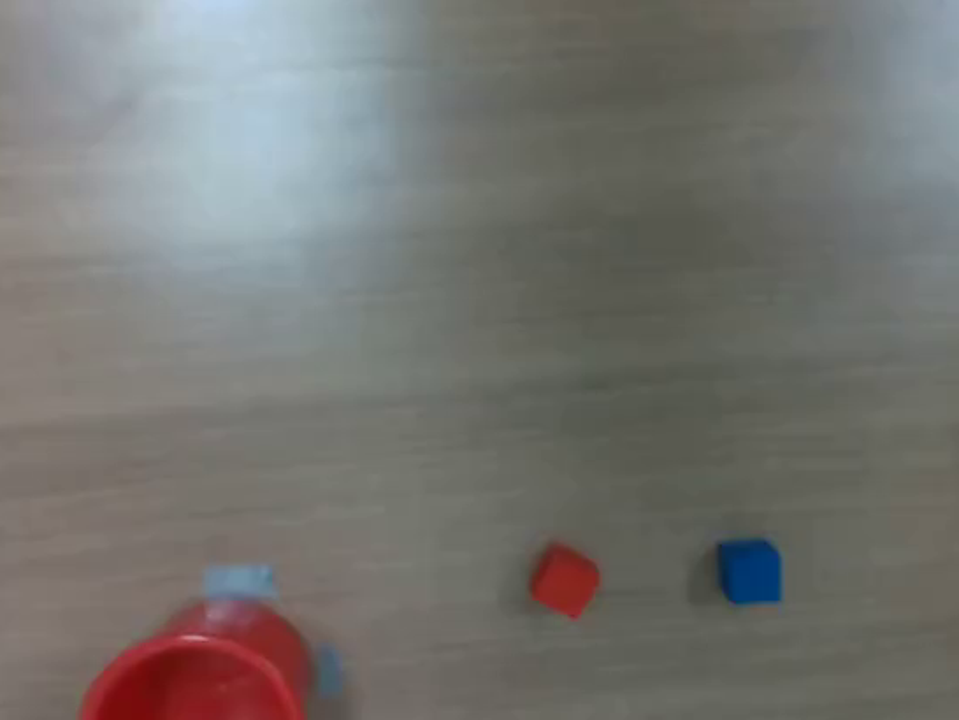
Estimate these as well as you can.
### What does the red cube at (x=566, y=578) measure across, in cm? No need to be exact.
about 3 cm

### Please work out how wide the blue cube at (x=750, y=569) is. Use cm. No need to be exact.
about 3 cm

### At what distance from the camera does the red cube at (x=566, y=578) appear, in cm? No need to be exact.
about 52 cm

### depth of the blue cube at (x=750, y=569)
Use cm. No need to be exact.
about 53 cm

